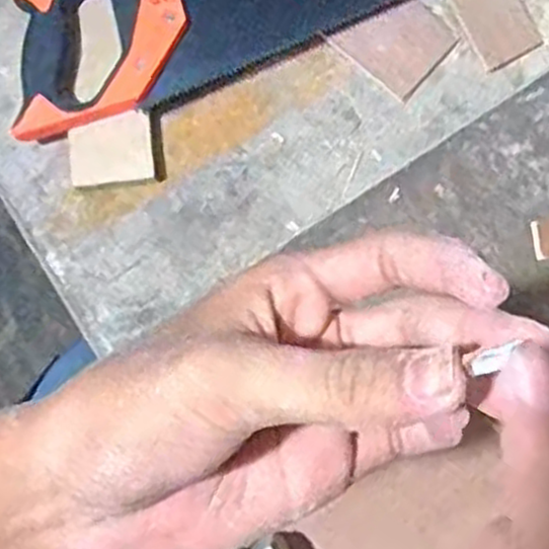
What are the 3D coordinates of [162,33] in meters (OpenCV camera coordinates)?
(-0.084, -0.181, 0.581)

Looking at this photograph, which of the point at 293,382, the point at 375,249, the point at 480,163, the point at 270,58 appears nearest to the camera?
the point at 293,382

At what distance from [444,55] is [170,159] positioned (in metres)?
0.232

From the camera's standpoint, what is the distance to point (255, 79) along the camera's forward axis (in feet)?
1.984

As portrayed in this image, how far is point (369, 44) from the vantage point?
0.599 metres

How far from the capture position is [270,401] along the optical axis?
19.9cm

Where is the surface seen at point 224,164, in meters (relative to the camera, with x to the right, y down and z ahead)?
(-0.039, -0.087, 0.611)

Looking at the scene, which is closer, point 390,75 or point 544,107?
point 544,107

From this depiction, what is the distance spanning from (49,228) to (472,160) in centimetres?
32.4

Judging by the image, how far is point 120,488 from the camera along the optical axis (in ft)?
0.705

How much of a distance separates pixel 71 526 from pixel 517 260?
1.252 ft

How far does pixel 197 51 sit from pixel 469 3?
220 mm

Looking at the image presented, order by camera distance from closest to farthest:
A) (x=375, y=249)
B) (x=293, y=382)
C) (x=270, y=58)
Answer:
(x=293, y=382)
(x=375, y=249)
(x=270, y=58)

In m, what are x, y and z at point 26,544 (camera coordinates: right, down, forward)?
(-0.073, 0.079, 0.240)

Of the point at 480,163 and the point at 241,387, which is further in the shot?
the point at 480,163

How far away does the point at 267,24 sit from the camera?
591 mm

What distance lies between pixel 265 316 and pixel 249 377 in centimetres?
3.3

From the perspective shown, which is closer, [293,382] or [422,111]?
[293,382]

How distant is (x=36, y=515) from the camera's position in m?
0.233

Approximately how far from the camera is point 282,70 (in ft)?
1.981

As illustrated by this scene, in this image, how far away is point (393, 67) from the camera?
601mm

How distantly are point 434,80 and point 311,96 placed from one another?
99 millimetres

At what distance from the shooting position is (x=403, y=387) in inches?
7.23
